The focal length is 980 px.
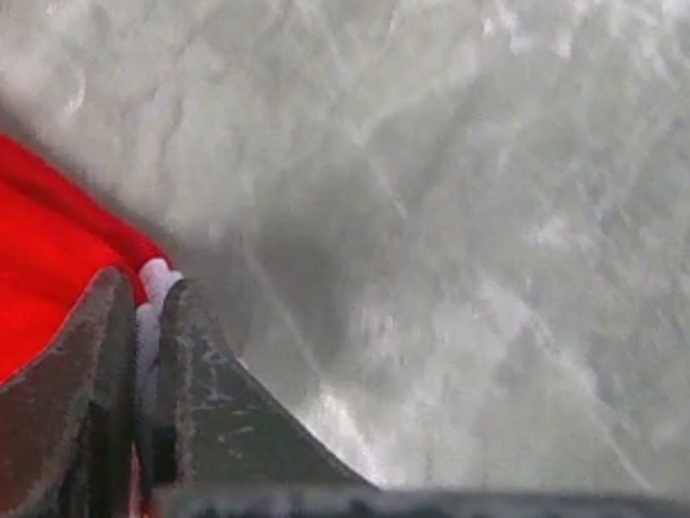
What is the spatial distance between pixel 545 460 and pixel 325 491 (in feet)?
0.465

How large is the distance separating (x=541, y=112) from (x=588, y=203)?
16mm

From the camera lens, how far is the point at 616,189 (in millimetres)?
158

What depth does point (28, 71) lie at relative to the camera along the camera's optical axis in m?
0.143

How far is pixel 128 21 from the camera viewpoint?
0.467 feet

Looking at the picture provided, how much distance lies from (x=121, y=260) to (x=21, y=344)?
22mm

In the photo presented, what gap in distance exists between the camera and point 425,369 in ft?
0.539

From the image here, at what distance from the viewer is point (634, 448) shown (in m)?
0.172

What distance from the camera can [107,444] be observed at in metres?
0.089

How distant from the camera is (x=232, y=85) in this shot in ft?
0.482

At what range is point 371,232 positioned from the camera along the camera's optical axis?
0.513 feet

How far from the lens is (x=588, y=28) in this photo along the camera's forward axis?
15.0cm

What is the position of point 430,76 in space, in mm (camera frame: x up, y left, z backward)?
(28, -12, -150)

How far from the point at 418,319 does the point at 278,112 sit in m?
0.040

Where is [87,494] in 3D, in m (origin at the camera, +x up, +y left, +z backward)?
(-0.017, 0.018, -0.069)

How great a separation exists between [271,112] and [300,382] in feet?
0.147

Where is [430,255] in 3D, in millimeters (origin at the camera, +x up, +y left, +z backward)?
(1, -13, -158)
